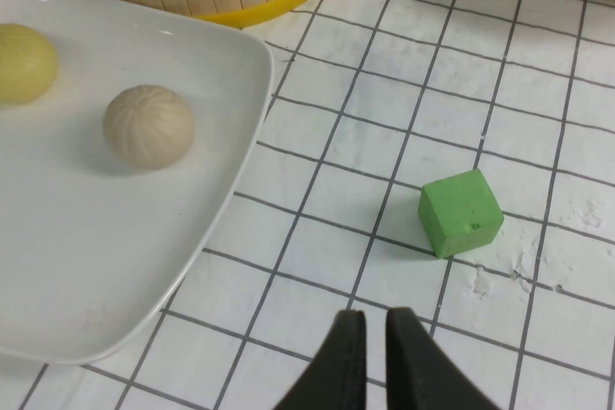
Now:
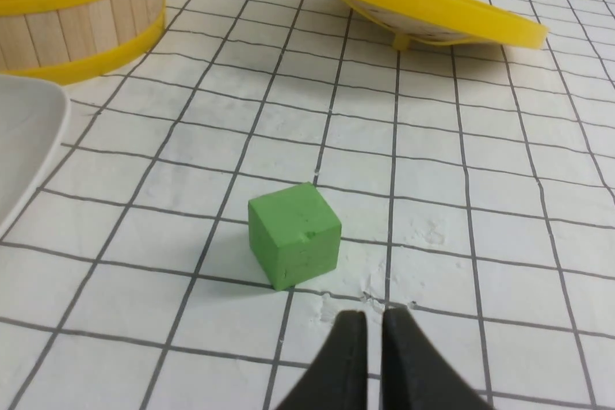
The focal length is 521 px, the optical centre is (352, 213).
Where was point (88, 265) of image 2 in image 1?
[292, 217]
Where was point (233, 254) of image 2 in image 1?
[403, 218]
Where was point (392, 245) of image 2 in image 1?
[547, 224]
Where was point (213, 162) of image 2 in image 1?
[389, 119]
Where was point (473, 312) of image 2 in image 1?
[614, 302]
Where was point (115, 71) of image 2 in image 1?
[303, 6]
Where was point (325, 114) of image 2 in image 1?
[499, 62]
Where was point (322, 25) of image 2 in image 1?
out of view
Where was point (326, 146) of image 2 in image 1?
[496, 104]
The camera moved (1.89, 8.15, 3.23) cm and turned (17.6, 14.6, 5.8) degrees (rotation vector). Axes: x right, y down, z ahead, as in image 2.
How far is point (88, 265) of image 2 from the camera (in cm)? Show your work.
In image 1: (292, 217)
Lens distortion: small
Corrected for the turn = (292, 217) rotated by (-17.6, -14.6, -5.8) degrees = (151, 404)
Parallax in y = 404 − 265 = 139 px
Pixels from centre = 404 − 213 = 191 px
Depth = (focal length × move down − pixels from centre × move ahead) / parallax = (521 × 8.15 − 191 × 3.23) / 139 = (4246.15 − 616.93) / 139 = 3629.22 / 139 = 26.1 cm
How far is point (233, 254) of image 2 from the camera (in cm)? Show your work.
In image 1: (403, 218)
Lens distortion: small
Corrected for the turn = (403, 218) rotated by (-17.6, -14.6, -5.8) degrees = (277, 387)
Parallax in y = 387 − 254 = 133 px
Pixels from centre = 387 − 213 = 174 px
Depth = (focal length × move down − pixels from centre × move ahead) / parallax = (521 × 8.15 − 174 × 3.23) / 133 = (4246.15 − 562.02) / 133 = 3684.13 / 133 = 27.7 cm
